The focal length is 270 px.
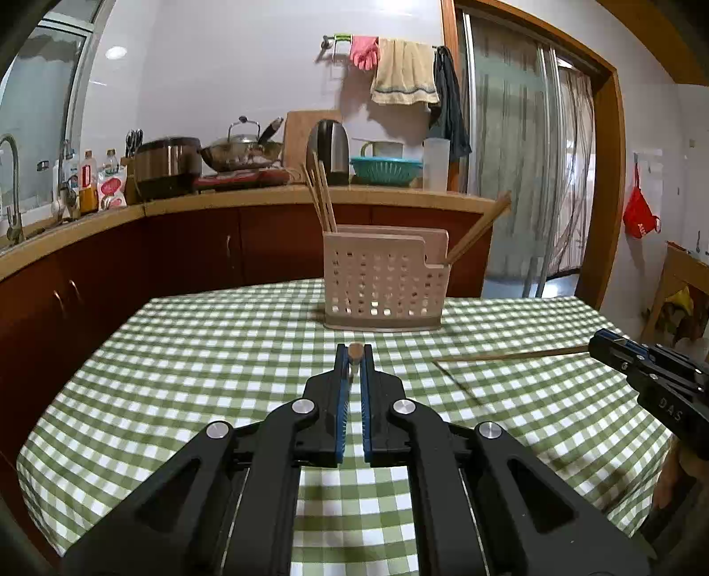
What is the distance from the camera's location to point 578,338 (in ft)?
1.22

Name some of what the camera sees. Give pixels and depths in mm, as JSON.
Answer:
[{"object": "beige perforated utensil holder", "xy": [384, 283], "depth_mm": 377}, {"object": "checked tablecloth", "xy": [199, 364], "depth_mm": 309}, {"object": "kitchen counter", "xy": [266, 194], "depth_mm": 664}]

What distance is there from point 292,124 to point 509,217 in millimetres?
1390

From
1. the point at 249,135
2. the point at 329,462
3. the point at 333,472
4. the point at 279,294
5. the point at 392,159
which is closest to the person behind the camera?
the point at 329,462

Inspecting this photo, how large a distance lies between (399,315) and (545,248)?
1629mm

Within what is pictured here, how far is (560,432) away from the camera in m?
0.20

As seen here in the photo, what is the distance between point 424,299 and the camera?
392 mm

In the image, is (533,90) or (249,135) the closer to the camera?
(249,135)

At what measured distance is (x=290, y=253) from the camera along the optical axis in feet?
2.45

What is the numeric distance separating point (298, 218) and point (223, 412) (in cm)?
56.1

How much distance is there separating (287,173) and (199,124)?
25.12 inches

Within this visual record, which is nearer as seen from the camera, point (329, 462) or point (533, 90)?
point (329, 462)

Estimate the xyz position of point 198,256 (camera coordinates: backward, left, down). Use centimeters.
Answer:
(-73.5, 47.4, -9.4)

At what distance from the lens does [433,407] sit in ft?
0.87

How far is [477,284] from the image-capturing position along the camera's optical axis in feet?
2.65

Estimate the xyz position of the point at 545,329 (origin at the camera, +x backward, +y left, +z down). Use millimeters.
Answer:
(-407, -349, 76)

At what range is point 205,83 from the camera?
0.94 m

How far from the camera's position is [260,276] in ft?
2.52
